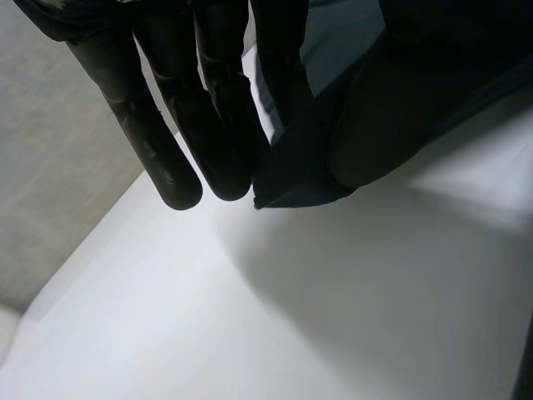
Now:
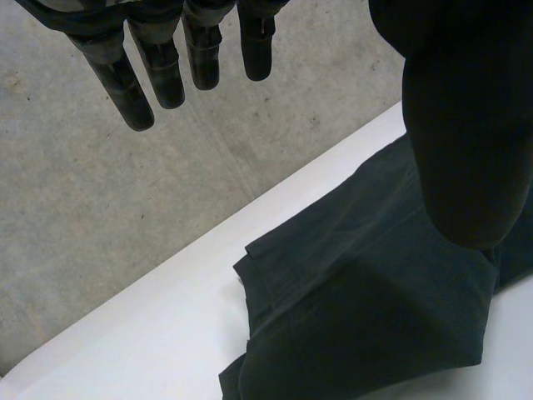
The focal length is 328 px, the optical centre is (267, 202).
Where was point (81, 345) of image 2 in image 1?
[90, 260]
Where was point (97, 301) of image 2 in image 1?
[92, 220]
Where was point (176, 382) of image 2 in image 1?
[211, 238]
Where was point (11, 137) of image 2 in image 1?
out of view
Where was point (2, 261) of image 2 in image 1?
out of view
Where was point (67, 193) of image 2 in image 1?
[6, 103]
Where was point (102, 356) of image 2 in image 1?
[116, 256]
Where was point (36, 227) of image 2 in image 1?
out of view
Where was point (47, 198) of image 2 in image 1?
out of view
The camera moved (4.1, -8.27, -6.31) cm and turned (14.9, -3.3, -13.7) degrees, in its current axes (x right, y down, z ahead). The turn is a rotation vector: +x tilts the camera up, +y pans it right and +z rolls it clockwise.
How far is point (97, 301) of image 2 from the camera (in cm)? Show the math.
In image 1: (92, 220)
Lens distortion: small
Corrected for the turn = (92, 220) rotated by (-14.9, 3.3, 13.7) degrees = (101, 265)
Disparity in y = 265 − 301 = -36 px
Pixels from centre = 265 − 202 = 63 px
Depth = (focal length × move down − pixels from centre × move ahead) ÷ disparity = (328 × (-8.27) − 63 × (-6.31)) ÷ (-36) = (-2712.56 − (-397.53)) ÷ (-36) = -2315.03 ÷ (-36) = 64.3 cm
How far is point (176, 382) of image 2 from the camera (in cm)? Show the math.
In image 1: (211, 238)
Lens distortion: small
Corrected for the turn = (211, 238) rotated by (-14.9, 3.3, 13.7) degrees = (210, 314)
Disparity in y = 314 − 382 = -68 px
Pixels from centre = 314 − 202 = 112 px
Depth = (focal length × move down − pixels from centre × move ahead) ÷ disparity = (328 × (-8.27) − 112 × (-6.31)) ÷ (-68) = (-2712.56 − (-706.72)) ÷ (-68) = -2005.84 ÷ (-68) = 29.5 cm
